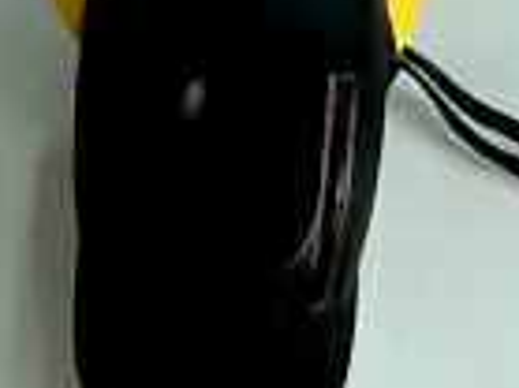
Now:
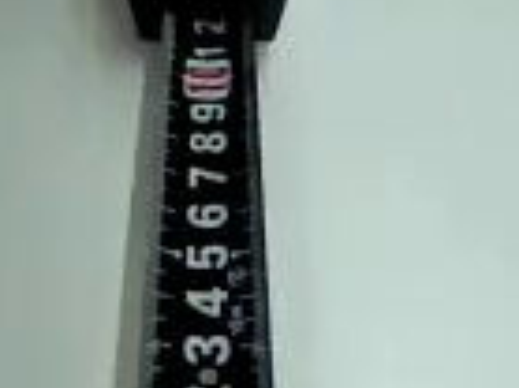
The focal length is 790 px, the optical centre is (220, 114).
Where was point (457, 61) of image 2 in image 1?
out of view
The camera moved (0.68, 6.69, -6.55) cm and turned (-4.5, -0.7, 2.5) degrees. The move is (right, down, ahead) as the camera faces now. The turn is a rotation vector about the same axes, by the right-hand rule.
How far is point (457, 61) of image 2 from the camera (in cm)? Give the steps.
Same point in image 1: out of view, so can't triangulate
Estimated depth ≈ 21.4 cm
